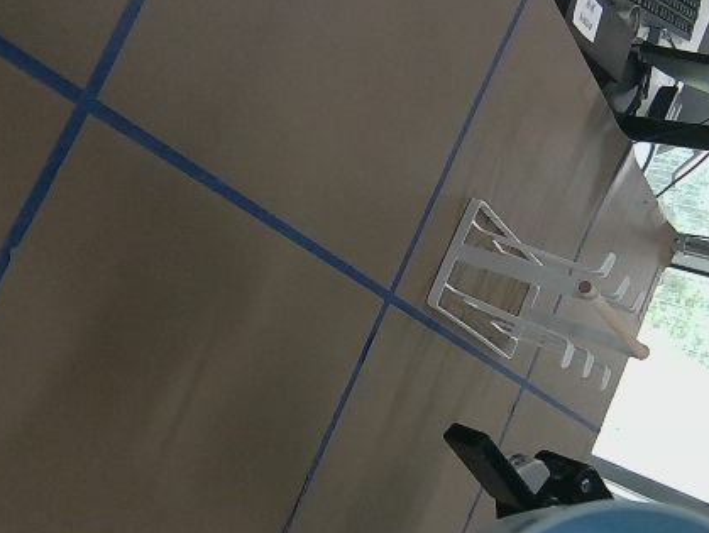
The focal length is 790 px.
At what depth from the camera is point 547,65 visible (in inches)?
36.68

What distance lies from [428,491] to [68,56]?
27.48 inches

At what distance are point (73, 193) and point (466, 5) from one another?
1.466ft

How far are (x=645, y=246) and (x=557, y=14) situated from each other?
1.923ft

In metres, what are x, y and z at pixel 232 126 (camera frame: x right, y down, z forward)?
(-0.091, -0.105, 0.593)

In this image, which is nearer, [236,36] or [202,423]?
[236,36]

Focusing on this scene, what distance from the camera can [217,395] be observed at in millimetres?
655

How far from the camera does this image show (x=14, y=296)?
1.632ft

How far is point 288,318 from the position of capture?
2.291 ft

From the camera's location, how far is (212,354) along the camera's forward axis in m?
0.639

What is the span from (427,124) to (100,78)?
36.1cm

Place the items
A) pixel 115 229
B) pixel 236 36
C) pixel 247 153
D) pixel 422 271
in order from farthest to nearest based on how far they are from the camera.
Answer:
pixel 422 271 → pixel 247 153 → pixel 236 36 → pixel 115 229

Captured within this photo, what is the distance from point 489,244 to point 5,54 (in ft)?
2.006

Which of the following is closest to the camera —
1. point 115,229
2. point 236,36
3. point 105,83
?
point 105,83

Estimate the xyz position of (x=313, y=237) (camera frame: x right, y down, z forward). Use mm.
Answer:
(-36, -25, 696)

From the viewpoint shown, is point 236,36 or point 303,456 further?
point 303,456

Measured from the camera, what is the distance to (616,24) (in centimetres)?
113.0

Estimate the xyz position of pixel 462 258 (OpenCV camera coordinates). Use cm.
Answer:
(11.9, -0.9, 86.1)

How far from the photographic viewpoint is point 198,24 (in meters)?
0.548

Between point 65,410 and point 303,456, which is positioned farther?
point 303,456

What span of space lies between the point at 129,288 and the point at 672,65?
844 millimetres

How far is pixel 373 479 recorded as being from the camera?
872 mm

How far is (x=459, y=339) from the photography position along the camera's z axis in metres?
0.942
